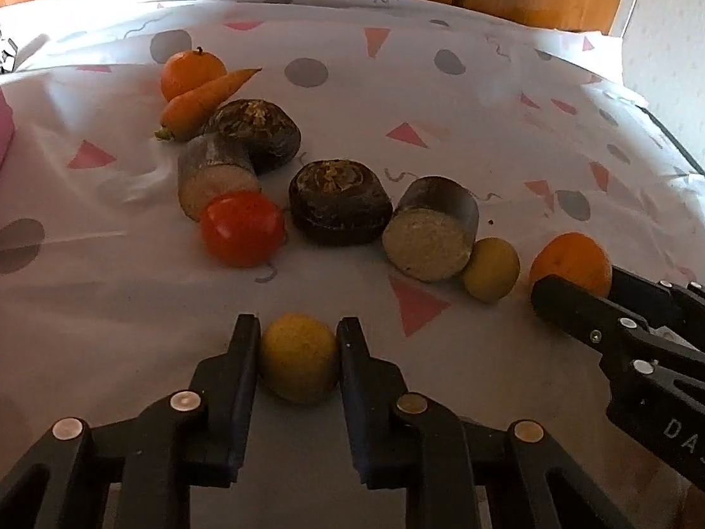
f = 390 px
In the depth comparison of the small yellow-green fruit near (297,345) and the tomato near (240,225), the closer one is the small yellow-green fruit.
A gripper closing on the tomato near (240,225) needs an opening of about 0.03 metres.
